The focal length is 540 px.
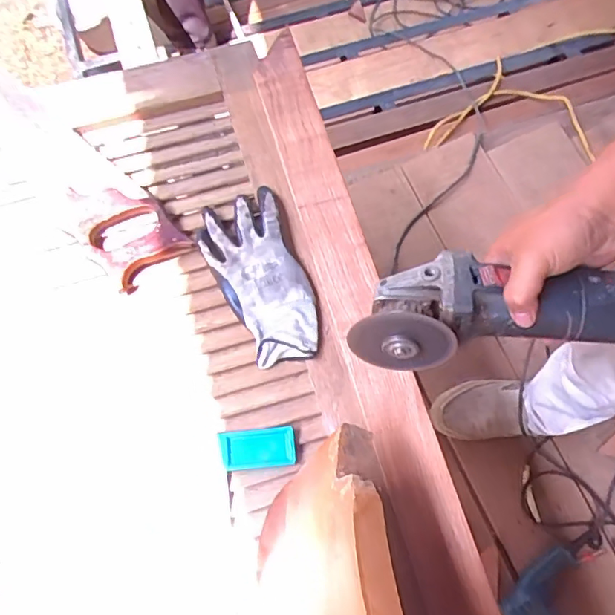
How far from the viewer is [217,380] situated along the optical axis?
0.609 meters

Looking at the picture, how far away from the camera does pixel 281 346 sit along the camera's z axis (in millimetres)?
601

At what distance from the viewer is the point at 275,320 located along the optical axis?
23.78 inches

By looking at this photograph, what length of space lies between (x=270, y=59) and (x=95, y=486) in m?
0.567

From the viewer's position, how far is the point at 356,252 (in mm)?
625

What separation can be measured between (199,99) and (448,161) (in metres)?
0.697

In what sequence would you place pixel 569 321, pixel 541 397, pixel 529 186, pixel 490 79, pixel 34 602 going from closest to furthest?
pixel 569 321
pixel 34 602
pixel 541 397
pixel 529 186
pixel 490 79

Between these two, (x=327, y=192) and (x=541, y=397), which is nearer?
(x=327, y=192)

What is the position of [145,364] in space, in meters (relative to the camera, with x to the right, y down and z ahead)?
(-0.188, 0.066, 0.623)

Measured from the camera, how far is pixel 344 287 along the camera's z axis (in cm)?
61.3

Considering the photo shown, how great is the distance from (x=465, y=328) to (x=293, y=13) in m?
1.844

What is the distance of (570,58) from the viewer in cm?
143.6

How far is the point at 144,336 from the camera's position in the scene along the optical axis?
631 mm

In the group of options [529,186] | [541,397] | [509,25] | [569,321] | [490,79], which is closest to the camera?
[569,321]

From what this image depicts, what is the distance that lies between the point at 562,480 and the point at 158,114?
0.941m

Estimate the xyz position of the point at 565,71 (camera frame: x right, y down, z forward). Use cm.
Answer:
(67.4, -61.6, 140.2)

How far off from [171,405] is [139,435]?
49 millimetres

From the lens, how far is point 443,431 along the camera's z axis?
1040 millimetres

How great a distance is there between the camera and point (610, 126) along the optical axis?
1216mm

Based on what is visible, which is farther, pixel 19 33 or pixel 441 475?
pixel 19 33

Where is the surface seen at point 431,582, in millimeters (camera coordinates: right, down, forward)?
(121, 269, 525)

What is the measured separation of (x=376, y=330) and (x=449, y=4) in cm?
174.3
